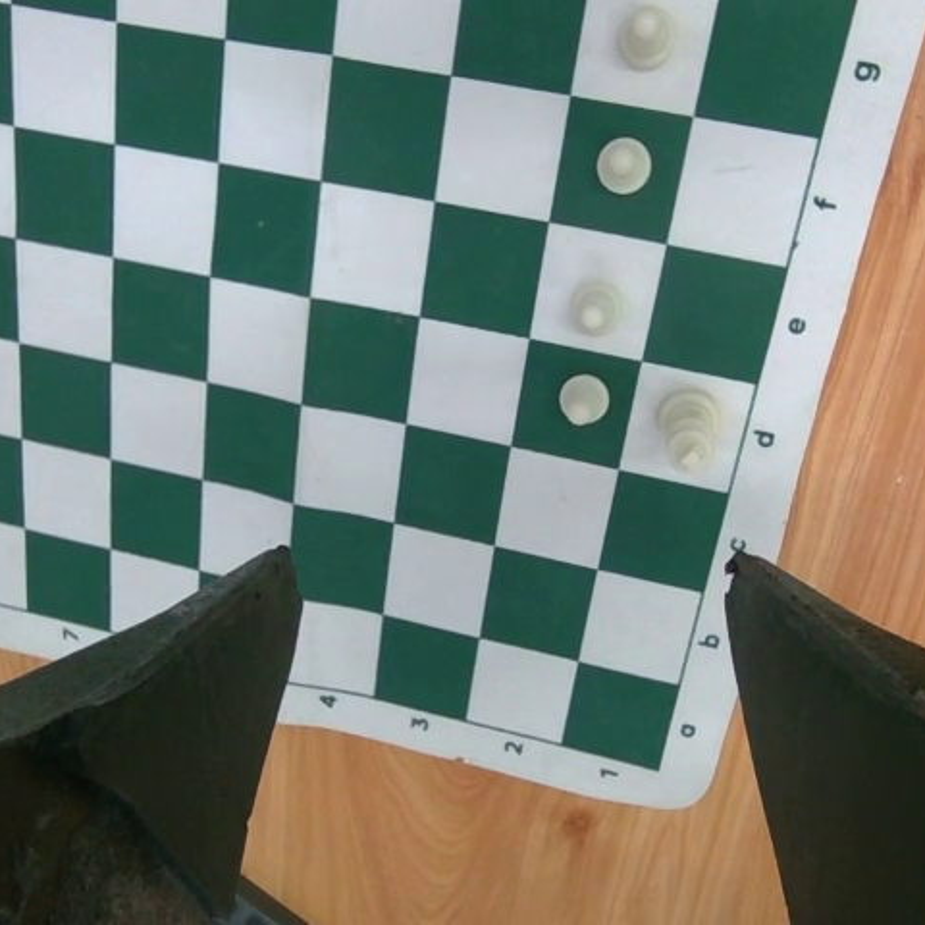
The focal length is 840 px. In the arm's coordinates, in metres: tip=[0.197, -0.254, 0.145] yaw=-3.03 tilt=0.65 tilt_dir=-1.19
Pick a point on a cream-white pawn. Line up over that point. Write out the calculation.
Cream-white pawn: at (688, 413)
Where the gripper would land: (591, 422)
Offset right in the image ≈ 0.032 m
Offset up in the image ≈ 0.004 m
Image right, in the arm's axes = (cos(yaw), sin(yaw)) = (cos(-3.03), sin(-3.03)) = (-0.994, -0.111)
Image up, in the arm's axes = (-sin(yaw), cos(yaw)) = (0.111, -0.994)
Move = offset right × image right + offset up × image up = 0.032 × (-0.994, -0.111) + 0.004 × (0.111, -0.994) = (-0.031, -0.008) m
Target = tip + move = (0.197, -0.254) + (-0.031, -0.008) = (0.166, -0.262) m
Distance to move = √((-0.031)² + (-0.008)²) = 0.032 m
Lined up already (within 0.02 m)? 0.032 ≥ 0.02, so no
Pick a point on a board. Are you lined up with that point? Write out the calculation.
Board: at (251, 220)
Where the gripper would land: (591, 422)
Offset right in the image ≈ -0.114 m
Offset up in the image ≈ 0.062 m
Image right, in the arm's axes = (cos(yaw), sin(yaw)) = (cos(-3.03), sin(-3.03)) = (-0.994, -0.111)
Image up, in the arm's axes = (-sin(yaw), cos(yaw)) = (0.111, -0.994)
Move = offset right × image right + offset up × image up = -0.114 × (-0.994, -0.111) + 0.062 × (0.111, -0.994) = (0.120, -0.049) m
Target = tip + move = (0.197, -0.254) + (0.120, -0.049) = (0.317, -0.303) m
Distance to move = √(0.120² + (-0.049)²) = 0.130 m
Lined up (within 0.02 m)? 0.130 ≥ 0.02, so no
